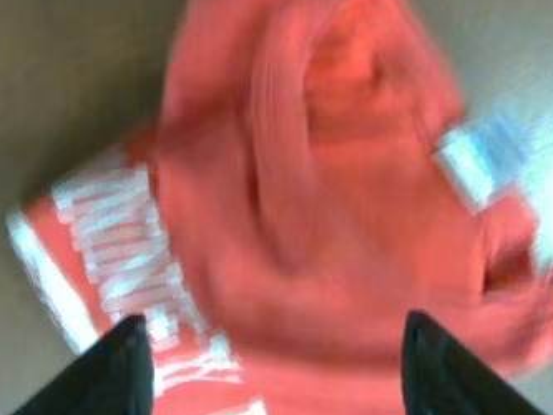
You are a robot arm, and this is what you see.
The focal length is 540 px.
Report the distance the small white care label lies ahead of the fingertips along the gripper's heading. I need it in centimetres. Answer: 15.5 centimeters.
How far is the small white care label laterally from where the fingertips are (centimetres)? Answer: 8.9 centimeters to the right.
